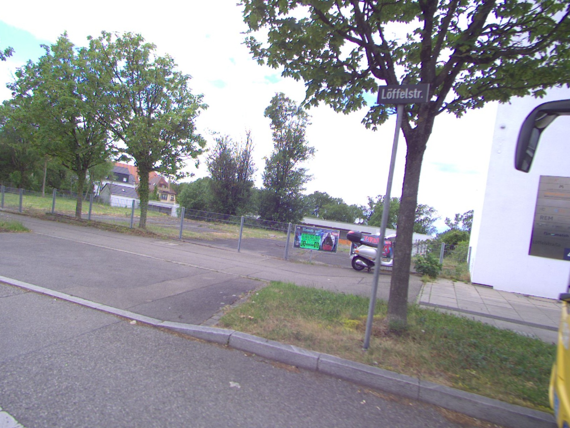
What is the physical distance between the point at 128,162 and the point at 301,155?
25.9 meters

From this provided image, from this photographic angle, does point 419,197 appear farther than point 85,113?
No

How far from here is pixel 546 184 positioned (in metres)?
9.31

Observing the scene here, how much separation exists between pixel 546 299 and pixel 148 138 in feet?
43.1

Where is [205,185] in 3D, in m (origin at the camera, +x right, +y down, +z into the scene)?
(-9.71, -3.32, 42.27)

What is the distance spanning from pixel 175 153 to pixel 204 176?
3213 cm

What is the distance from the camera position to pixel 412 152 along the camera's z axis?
469 centimetres

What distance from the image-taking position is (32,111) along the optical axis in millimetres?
14295

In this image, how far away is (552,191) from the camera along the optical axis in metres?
9.36

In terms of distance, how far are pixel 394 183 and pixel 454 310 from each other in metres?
3.72

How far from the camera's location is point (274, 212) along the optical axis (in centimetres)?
3849

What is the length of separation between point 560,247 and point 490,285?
1813 millimetres

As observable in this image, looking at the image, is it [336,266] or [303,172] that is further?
[303,172]

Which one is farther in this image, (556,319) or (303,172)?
(303,172)

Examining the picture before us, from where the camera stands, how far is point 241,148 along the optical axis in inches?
1640

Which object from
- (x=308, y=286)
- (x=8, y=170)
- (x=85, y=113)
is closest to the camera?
(x=308, y=286)

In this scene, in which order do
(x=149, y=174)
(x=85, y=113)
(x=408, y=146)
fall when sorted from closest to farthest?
(x=408, y=146) < (x=85, y=113) < (x=149, y=174)

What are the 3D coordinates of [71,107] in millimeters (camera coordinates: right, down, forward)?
(-7464, -3591, 11967)

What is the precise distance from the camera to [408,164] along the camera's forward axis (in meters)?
4.76

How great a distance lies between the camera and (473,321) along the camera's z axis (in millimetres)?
5511

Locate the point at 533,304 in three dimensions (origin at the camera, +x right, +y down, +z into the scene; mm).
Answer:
(5482, 1918, 8069)

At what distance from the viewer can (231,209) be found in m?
38.6

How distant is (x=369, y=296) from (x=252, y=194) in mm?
34284
